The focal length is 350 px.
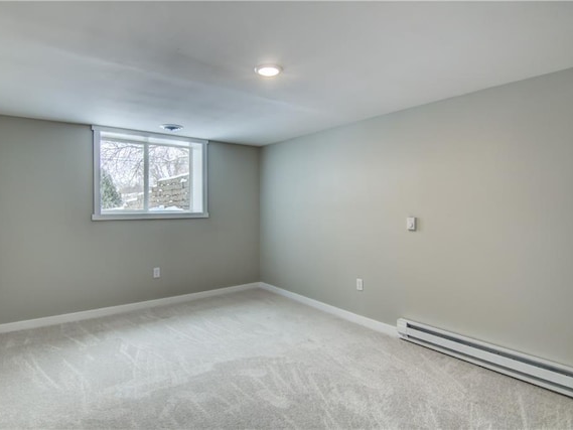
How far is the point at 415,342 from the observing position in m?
3.09

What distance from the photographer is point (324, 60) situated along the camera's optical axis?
2139 mm

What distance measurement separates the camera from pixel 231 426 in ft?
6.33

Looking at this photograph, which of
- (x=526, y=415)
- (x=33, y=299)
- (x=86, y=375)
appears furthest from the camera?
(x=33, y=299)

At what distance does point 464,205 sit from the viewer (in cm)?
284

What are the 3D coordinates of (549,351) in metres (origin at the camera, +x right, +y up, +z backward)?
(1.78, -0.93, -2.42)

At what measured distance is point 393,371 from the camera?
2.59m

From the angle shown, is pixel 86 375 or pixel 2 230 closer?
pixel 86 375

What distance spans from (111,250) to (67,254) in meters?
0.43

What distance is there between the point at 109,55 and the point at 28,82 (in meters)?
0.88

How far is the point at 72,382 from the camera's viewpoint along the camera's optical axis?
7.77ft

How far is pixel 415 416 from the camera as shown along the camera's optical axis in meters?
2.05

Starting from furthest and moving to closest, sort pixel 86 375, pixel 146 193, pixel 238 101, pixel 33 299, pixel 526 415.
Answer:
pixel 146 193 → pixel 33 299 → pixel 238 101 → pixel 86 375 → pixel 526 415

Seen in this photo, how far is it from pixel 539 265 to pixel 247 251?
3.52 metres

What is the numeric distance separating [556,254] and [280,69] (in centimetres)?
219

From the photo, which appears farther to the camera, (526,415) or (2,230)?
(2,230)

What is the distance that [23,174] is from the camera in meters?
3.38

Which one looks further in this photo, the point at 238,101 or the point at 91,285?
the point at 91,285

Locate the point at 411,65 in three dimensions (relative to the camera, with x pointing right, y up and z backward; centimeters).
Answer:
(79, 94, -223)

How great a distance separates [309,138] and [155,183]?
2015 mm

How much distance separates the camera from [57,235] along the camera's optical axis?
3598 mm

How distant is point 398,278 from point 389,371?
97 cm

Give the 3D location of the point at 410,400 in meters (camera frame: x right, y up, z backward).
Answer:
(0.78, -1.16, -2.21)
